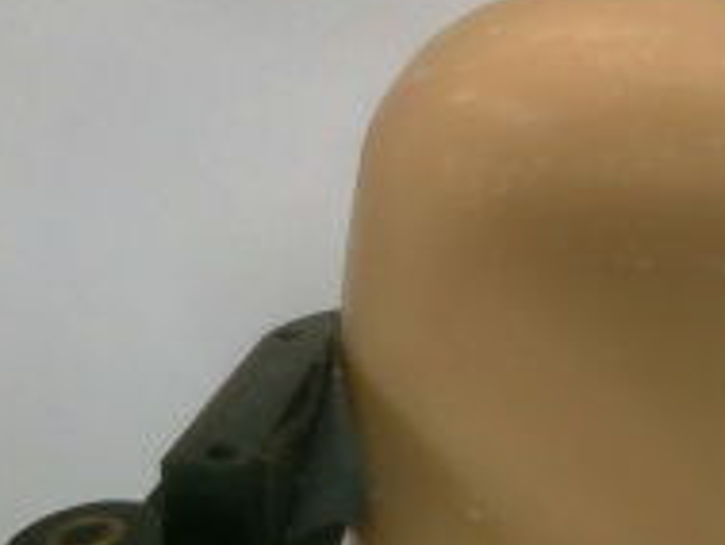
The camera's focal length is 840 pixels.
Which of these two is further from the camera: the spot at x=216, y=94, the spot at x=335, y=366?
the spot at x=216, y=94
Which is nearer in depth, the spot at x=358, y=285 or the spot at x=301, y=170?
the spot at x=358, y=285
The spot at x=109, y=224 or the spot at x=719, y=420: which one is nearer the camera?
the spot at x=719, y=420
